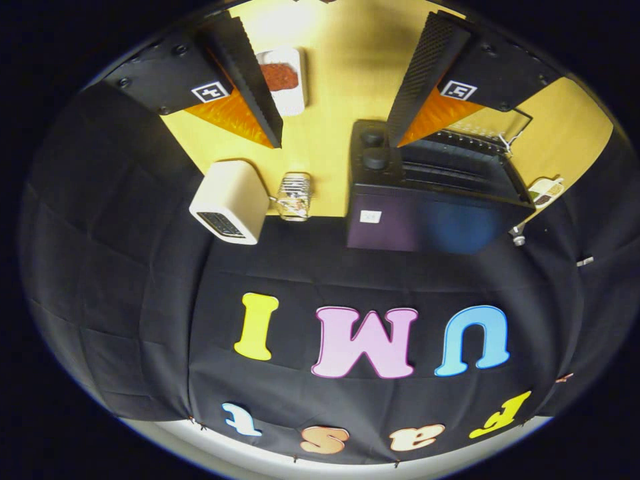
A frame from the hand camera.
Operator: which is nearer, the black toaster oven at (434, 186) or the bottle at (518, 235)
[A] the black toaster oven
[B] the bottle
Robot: [A] the black toaster oven
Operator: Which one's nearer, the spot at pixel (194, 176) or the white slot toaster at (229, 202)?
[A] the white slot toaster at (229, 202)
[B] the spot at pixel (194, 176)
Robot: [A] the white slot toaster at (229, 202)
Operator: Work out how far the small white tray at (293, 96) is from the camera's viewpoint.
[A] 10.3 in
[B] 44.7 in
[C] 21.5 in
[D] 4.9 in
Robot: [A] 10.3 in
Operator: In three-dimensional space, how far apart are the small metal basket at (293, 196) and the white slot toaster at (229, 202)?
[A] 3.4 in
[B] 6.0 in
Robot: [B] 6.0 in
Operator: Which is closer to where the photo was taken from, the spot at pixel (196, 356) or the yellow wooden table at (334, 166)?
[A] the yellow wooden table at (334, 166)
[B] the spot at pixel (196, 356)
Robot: [A] the yellow wooden table at (334, 166)
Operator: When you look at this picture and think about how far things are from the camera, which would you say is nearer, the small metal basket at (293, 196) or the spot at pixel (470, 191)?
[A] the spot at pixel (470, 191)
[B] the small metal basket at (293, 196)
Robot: [A] the spot at pixel (470, 191)
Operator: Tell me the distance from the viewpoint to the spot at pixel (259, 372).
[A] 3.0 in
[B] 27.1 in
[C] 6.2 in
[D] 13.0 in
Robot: [B] 27.1 in
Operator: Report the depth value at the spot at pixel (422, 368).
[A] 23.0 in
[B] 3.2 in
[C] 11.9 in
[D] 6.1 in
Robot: [A] 23.0 in
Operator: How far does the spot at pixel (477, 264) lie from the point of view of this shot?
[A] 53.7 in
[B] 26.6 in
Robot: [B] 26.6 in
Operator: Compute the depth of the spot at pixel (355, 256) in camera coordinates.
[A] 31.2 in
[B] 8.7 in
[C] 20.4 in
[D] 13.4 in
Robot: [A] 31.2 in
